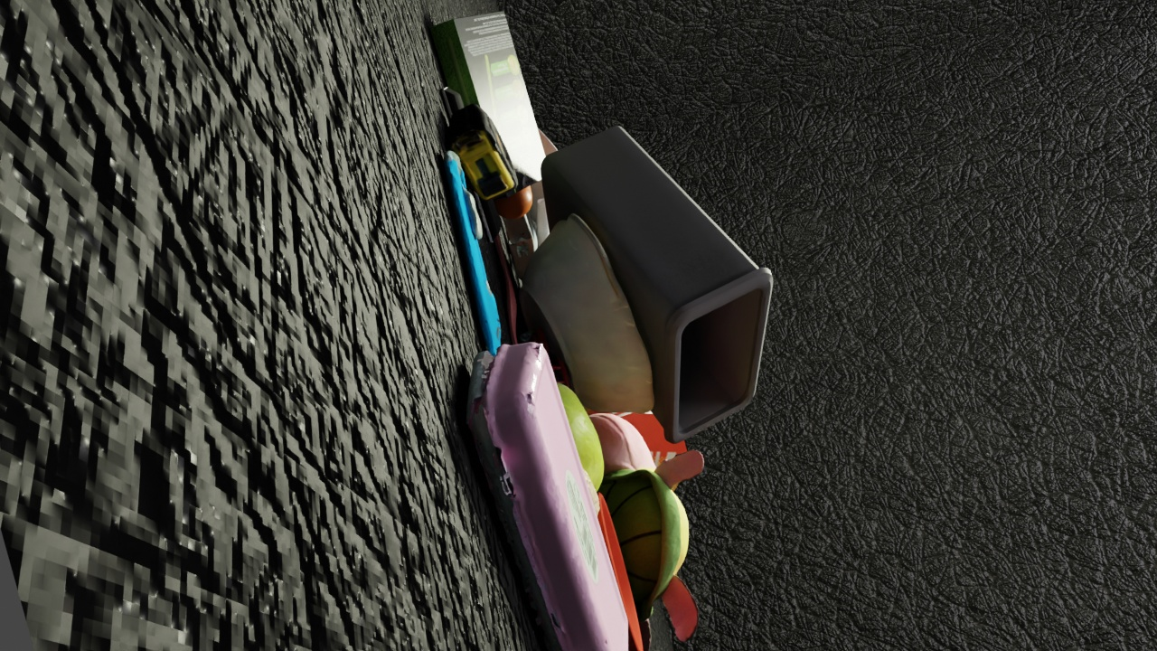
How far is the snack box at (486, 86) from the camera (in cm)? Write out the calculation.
Edge pixels: (469, 16), (518, 187)
True span: about 15.4 cm
Span in the image = sqrt((518 - 469)^2 + (187 - 16)^2) = 178 px
Focal length: about 830 px
Distance from the camera = focal length * true span / span in the image = 830 * 15.4 / 178 = 71.8 cm
